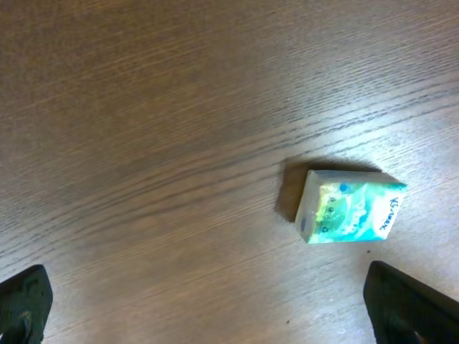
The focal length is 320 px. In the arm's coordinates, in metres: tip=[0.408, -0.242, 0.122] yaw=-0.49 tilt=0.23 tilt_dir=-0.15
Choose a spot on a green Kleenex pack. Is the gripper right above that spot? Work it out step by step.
Green Kleenex pack: pixel (350, 204)
Spot straight below the gripper: (166, 147)
Offset right in the image ≈ 0.129 m
Offset up in the image ≈ -0.042 m
Image right, in the arm's axes = (cos(yaw), sin(yaw)) = (cos(-0.49), sin(-0.49)) = (0.882, -0.471)
Image up, in the arm's axes = (-sin(yaw), cos(yaw)) = (0.471, 0.882)
Move = offset right × image right + offset up × image up = 0.129 × (0.882, -0.471) + (-0.042) × (0.471, 0.882) = (0.094, -0.098) m
New position = tip + move = (0.408, -0.242) + (0.094, -0.098) = (0.502, -0.340) m
Length of the move = √(0.094² + (-0.098)²) = 0.136 m
Lined up (within 0.02 m)? 0.136 ≥ 0.02, so no
